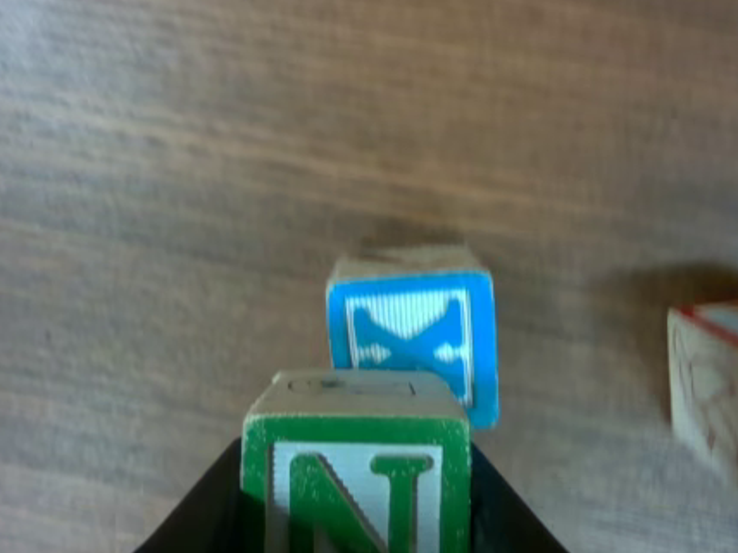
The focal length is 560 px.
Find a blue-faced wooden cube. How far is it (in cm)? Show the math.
Location: (407, 295)
Endpoints: (330, 336), (495, 336)
Size in pixels = 495 - 330 = 165 px
Real size: about 2.9 cm
Distance = focal length * real size / size in pixels = 560 * 2.9 / 165 = 9.8 cm
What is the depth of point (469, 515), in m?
0.070
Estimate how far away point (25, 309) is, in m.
0.136
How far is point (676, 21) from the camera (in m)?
0.116
